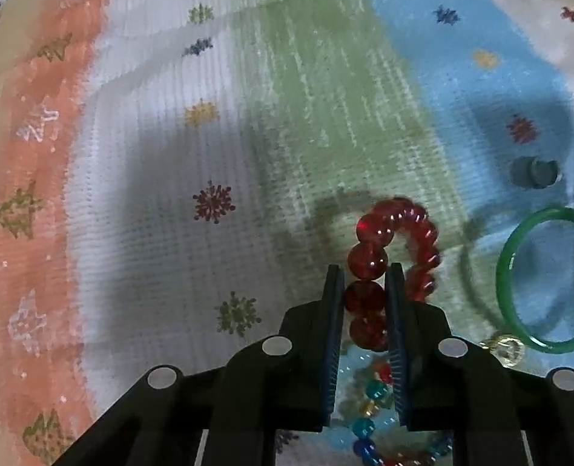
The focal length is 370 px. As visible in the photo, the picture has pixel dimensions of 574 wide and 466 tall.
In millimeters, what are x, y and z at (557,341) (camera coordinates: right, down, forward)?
(140, 65, 156)

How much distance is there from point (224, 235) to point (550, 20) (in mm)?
327

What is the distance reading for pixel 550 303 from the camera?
0.163m

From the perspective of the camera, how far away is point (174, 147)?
0.207m

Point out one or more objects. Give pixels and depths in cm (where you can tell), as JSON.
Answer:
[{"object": "red bracelet", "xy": [399, 236]}, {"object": "gold charm", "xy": [507, 348], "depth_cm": 15.9}]

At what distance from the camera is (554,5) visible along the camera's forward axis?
0.240 metres

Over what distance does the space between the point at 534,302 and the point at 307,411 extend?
160 mm

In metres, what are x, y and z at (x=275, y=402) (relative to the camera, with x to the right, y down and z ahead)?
(-0.004, 0.034, 0.070)

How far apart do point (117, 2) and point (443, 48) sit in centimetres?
28.2

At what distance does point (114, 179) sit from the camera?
20.2 cm

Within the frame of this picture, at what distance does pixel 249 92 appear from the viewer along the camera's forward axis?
21.8 centimetres

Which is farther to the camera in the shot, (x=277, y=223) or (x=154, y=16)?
(x=154, y=16)

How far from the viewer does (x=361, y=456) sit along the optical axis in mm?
142

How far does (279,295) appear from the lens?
0.178 m

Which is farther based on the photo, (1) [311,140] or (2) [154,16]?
(2) [154,16]

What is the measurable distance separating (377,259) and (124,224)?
14.0 centimetres

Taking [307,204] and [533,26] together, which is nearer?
[307,204]

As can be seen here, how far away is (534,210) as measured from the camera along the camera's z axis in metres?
0.181
